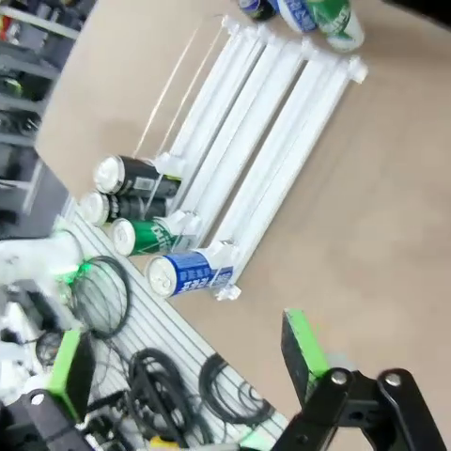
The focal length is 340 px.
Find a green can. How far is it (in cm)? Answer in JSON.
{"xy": [132, 237], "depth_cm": 43.4}
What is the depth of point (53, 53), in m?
2.460
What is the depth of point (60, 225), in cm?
102.0
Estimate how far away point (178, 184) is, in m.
0.545
